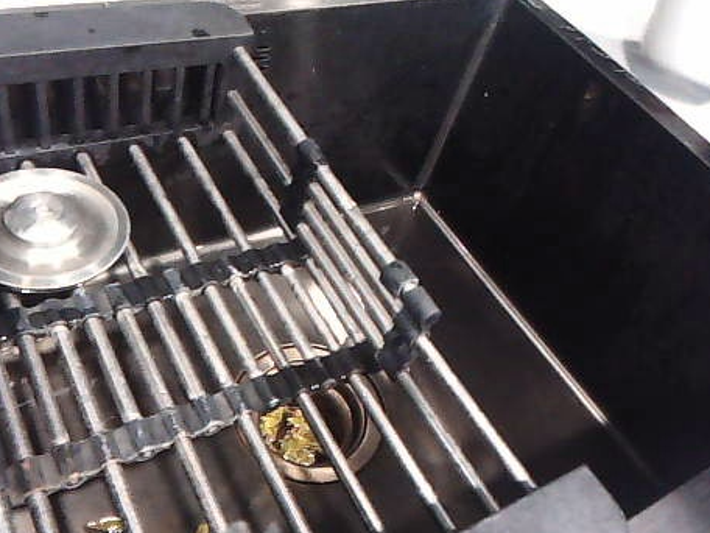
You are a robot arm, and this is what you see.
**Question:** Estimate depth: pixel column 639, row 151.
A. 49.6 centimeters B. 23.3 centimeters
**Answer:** A

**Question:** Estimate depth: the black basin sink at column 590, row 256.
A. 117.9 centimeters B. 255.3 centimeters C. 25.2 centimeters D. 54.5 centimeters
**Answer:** D

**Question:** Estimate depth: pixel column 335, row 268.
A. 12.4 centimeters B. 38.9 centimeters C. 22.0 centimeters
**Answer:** B

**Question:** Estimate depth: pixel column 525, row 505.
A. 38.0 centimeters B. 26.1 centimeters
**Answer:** B

